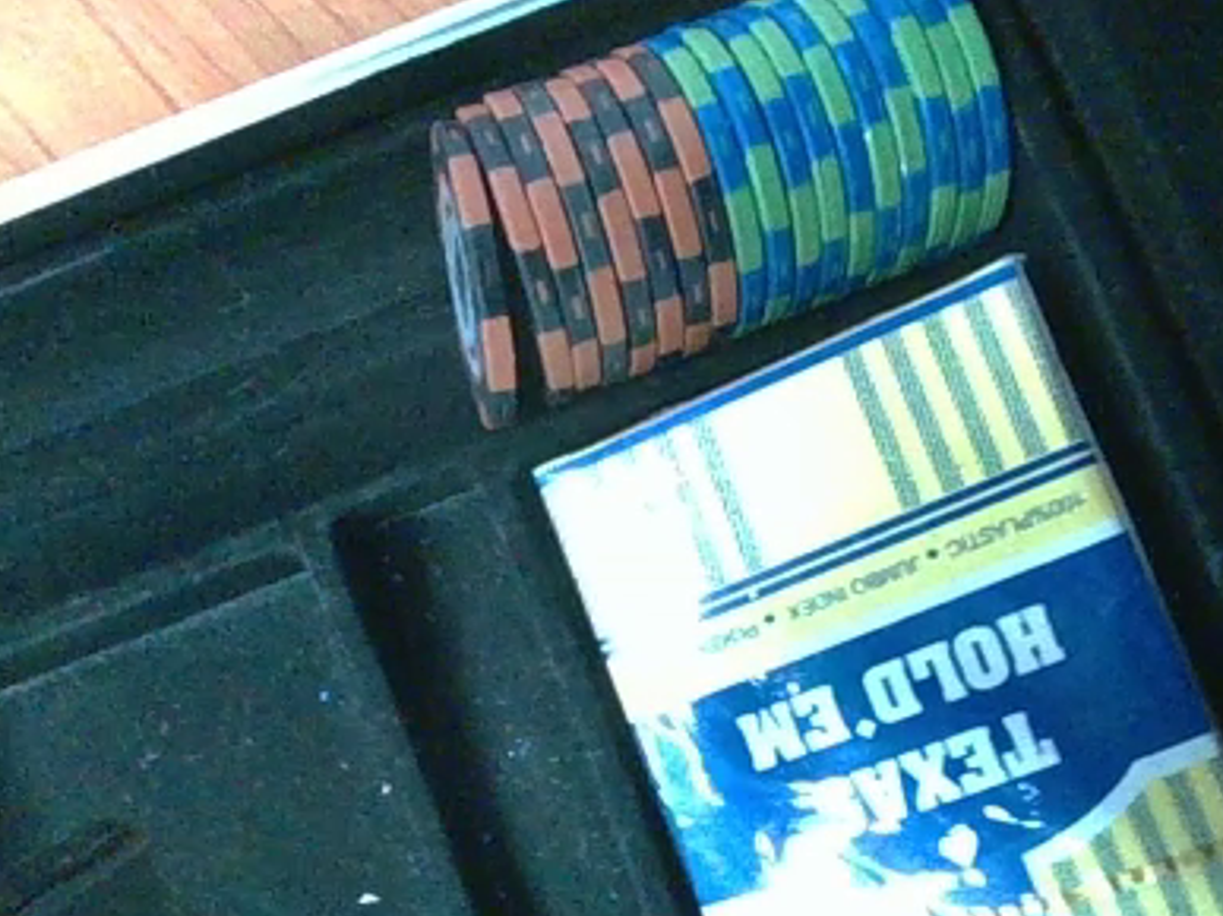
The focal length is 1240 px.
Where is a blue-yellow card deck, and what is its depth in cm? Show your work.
Position in the image: (984, 870)
Opposite edges: (678, 842), (1169, 632)
Span in the image = √((1169 − 678)² + (842 − 632)²) = 534 px
Physical span ≈ 6.2 cm
Distance = focal length × physical span ÷ span in the image = 1240 × 6.2 ÷ 534 = 14.4 cm
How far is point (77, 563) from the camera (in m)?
0.174
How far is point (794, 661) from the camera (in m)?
0.144
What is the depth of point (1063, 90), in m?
0.144
